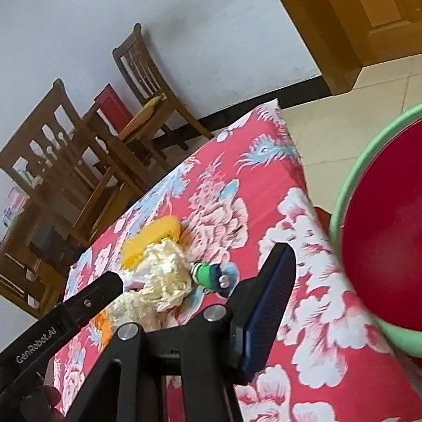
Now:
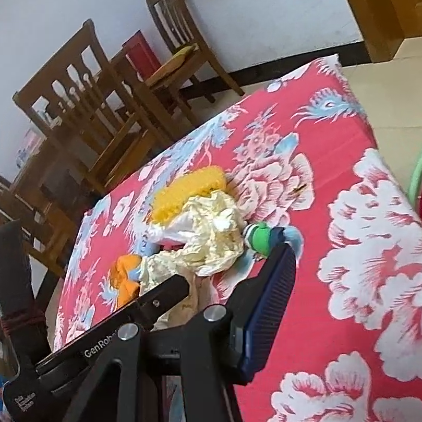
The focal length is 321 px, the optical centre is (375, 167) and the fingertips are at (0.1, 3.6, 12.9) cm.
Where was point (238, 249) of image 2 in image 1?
[186, 287]
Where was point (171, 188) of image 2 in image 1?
[137, 237]
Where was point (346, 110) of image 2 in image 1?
[276, 154]
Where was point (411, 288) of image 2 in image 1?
[319, 308]
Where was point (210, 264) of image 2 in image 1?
[164, 301]
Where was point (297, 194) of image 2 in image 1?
[235, 235]
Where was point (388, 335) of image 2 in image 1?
[302, 349]
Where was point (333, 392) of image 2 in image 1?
[263, 399]
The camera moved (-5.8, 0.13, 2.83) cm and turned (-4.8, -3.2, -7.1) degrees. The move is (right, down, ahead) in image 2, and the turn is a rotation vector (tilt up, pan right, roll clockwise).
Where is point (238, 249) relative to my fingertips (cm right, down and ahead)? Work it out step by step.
Match in image 1: (186, 287)
Lens distortion: too large to triangulate
Depth ≈ 23.3 cm
Right of the camera ≈ -11.0 cm
Down from the camera ≈ 6.5 cm
Offset = (right, down, depth) - fingertips = (-11.0, 6.5, 23.3) - (0.1, 3.6, 12.9) = (-11.1, 2.9, 10.4) cm
Between the fingers? no
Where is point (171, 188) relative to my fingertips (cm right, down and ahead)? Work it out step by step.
Match in image 1: (137, 237)
Lens distortion: too large to triangulate
Depth ≈ 28.1 cm
Right of the camera ≈ -20.9 cm
Down from the camera ≈ 2.1 cm
Offset = (right, down, depth) - fingertips = (-20.9, 2.1, 28.1) - (0.1, 3.6, 12.9) = (-21.0, -1.5, 15.2) cm
Between the fingers? no
